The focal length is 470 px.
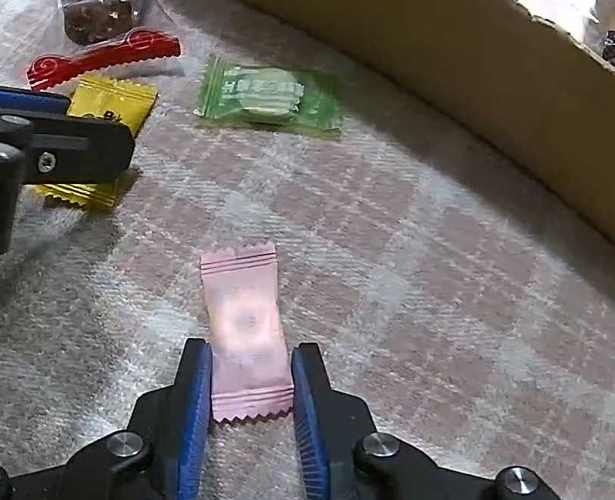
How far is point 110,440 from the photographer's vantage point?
0.074 meters

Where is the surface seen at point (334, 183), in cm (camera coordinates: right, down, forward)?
(0.9, -2.1, 14.5)

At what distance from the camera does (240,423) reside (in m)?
0.121

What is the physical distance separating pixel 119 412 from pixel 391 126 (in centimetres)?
12.4

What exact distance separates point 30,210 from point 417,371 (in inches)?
5.22

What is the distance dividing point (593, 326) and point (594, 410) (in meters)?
0.028

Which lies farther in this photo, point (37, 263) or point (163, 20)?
point (163, 20)

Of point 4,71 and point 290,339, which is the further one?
point 4,71

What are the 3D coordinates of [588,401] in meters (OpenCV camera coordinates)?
(0.096, 0.051, 0.131)

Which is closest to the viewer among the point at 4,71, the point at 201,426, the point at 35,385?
the point at 201,426

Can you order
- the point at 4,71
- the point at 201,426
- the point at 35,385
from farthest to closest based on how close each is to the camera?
the point at 4,71 > the point at 35,385 > the point at 201,426

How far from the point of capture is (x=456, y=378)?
0.131 m

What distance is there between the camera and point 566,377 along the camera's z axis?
0.133 meters

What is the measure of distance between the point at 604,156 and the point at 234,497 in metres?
0.144

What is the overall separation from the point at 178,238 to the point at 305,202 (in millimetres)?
40

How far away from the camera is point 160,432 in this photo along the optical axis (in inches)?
3.19

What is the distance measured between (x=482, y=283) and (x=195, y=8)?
14.6 centimetres

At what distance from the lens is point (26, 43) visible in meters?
0.155

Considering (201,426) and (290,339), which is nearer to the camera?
(201,426)

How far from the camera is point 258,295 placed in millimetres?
132

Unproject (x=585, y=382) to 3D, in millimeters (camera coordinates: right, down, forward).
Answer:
(95, 44, 133)

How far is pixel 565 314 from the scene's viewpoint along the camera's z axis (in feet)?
0.456

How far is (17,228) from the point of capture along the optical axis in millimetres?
132
